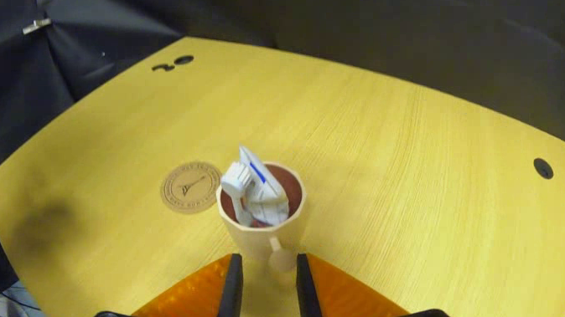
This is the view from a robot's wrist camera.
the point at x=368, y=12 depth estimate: 40 cm
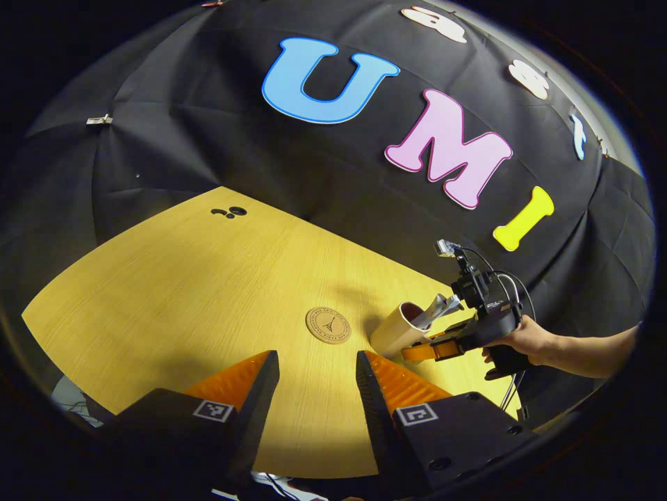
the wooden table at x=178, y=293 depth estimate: 27 cm
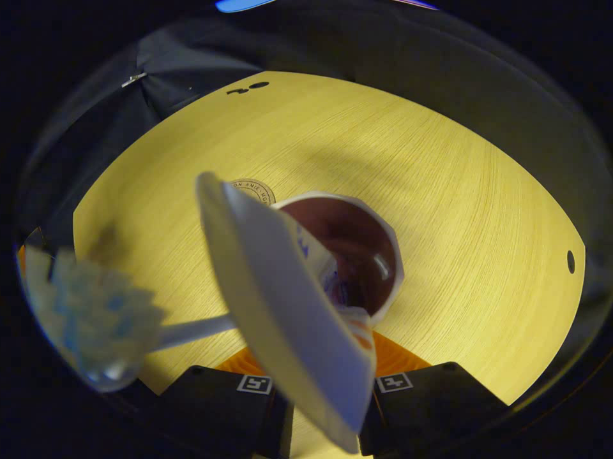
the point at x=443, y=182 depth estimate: 22 cm
